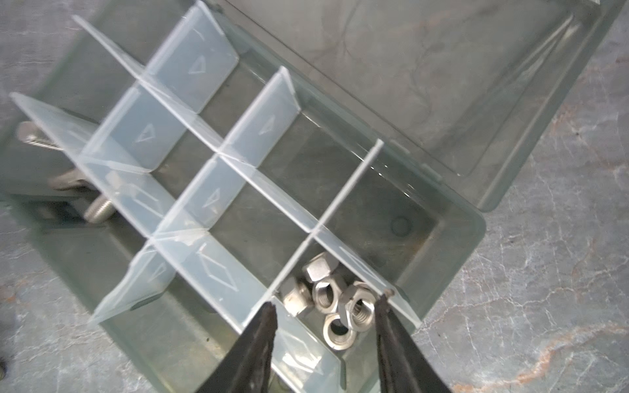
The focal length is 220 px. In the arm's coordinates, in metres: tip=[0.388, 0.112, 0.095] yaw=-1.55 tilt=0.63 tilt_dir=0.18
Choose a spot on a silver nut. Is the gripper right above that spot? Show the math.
Silver nut: at (357, 300)
Spot straight below the gripper: (330, 281)
Error right in the picture: about 0.019 m
Error up in the picture: about -0.010 m
Picture right, in the arm's axes = (cos(yaw), sin(yaw)) = (cos(-1.55), sin(-1.55)) = (0.021, -1.000)
Picture up, in the arm's axes = (-sin(yaw), cos(yaw)) = (1.000, 0.021)
Move = error right * picture right + error up * picture up = 0.019 * (0.021, -1.000) + (-0.010) * (1.000, 0.021) = (-0.010, -0.019) m
Target = tip + move = (0.388, 0.112) + (-0.010, -0.019) = (0.378, 0.093) m
Distance to move = sqrt((-0.010)^2 + (-0.019)^2) = 0.021 m
Lined up (within 0.02 m)? 0.021 >= 0.02, so no
